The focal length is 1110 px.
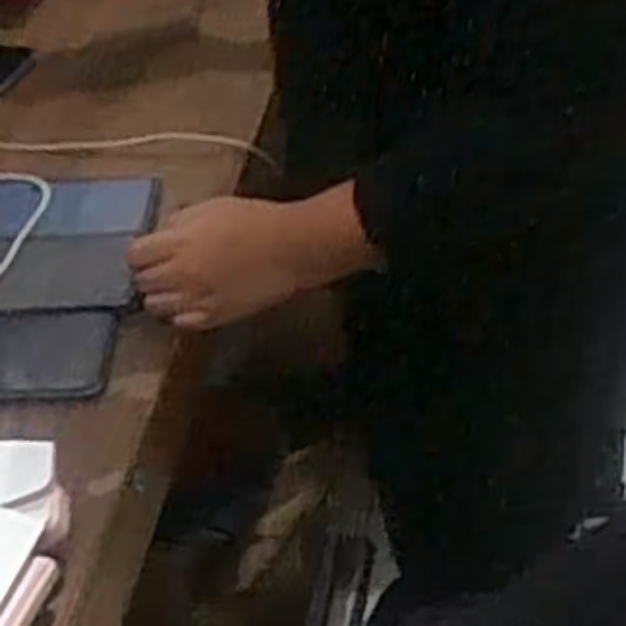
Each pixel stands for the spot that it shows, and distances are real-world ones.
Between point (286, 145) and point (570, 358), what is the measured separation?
0.808 ft

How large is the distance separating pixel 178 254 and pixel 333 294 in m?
0.097

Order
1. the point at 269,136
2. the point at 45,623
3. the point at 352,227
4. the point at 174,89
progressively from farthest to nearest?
the point at 174,89
the point at 269,136
the point at 352,227
the point at 45,623

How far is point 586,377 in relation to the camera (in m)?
0.723

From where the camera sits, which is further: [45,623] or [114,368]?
[114,368]

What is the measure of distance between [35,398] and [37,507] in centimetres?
12.7

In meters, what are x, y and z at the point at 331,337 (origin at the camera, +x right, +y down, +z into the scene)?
(0.011, 0.015, 0.697)

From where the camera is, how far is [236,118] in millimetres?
913

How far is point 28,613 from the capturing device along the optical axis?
50.9 centimetres

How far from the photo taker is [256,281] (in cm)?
66.5

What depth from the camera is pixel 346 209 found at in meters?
0.646

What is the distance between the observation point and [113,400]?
25.64 inches

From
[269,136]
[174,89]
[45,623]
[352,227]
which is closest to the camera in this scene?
[45,623]

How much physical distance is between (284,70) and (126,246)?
0.163 m

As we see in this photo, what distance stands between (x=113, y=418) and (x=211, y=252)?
0.114m

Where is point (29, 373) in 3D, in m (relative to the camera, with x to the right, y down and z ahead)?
(-0.170, 0.037, 0.663)

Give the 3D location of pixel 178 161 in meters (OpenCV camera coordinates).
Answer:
(-0.099, -0.112, 0.827)

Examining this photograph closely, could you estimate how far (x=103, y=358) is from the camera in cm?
67.6

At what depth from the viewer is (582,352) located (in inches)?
28.04

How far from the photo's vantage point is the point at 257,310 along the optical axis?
0.677m

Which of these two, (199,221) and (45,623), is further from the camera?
(199,221)

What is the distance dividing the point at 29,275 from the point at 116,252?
0.062 metres
